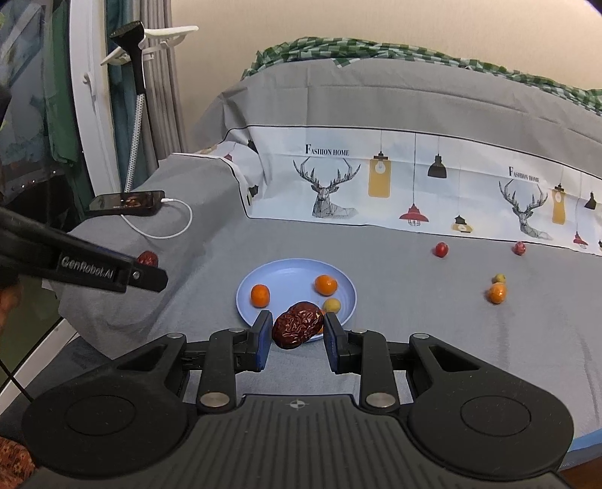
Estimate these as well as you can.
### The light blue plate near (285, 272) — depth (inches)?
I'd estimate 20.6 inches.

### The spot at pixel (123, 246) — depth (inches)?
I'd estimate 14.8 inches.

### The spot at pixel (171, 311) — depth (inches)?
I'd estimate 17.8 inches.

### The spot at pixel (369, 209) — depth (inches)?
I'd estimate 28.6 inches.

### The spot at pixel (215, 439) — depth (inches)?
I'd estimate 1.7 inches.

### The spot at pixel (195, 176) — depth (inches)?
I'd estimate 22.6 inches.

